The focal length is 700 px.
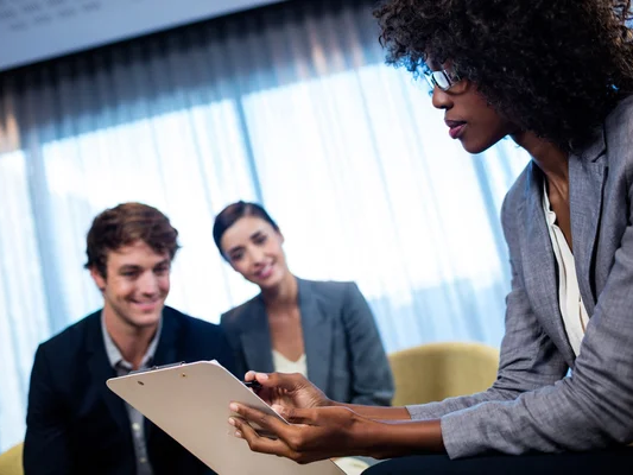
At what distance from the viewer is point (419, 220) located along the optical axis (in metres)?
4.14

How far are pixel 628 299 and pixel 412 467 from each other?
0.40m

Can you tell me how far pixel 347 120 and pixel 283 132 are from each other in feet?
1.29

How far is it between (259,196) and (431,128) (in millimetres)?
1112

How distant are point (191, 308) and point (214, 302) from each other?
0.14m

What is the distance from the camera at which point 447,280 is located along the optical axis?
161 inches

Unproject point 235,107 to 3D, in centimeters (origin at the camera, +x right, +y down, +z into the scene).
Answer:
(-49, -79, 426)

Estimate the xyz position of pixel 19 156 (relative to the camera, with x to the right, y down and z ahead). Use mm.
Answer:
(-1846, -506, 4317)

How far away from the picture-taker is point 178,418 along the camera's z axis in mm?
1246

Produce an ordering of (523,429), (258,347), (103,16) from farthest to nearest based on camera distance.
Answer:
(103,16) → (258,347) → (523,429)

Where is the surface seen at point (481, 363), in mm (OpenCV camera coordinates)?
(500, 384, 2136)

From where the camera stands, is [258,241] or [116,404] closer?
[116,404]

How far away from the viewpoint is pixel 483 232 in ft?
13.6

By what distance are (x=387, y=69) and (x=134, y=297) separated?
101 inches

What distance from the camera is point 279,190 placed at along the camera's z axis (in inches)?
164

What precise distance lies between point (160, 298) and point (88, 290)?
2.04 meters

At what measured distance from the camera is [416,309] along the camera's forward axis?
160 inches

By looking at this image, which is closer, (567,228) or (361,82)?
(567,228)

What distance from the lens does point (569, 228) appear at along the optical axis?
50.1 inches

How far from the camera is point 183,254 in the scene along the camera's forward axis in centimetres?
412

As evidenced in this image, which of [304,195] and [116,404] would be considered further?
[304,195]

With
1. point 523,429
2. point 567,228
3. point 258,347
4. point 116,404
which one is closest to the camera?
point 523,429

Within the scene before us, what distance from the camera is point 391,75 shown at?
4.28 metres
